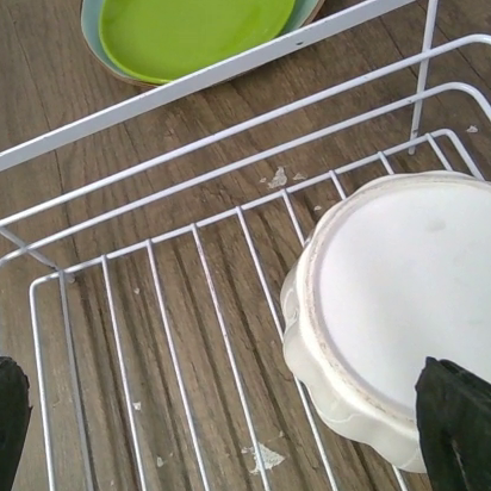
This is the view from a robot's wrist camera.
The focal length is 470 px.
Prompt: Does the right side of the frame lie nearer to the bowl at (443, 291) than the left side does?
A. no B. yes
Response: B

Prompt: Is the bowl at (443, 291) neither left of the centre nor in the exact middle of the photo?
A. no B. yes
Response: B

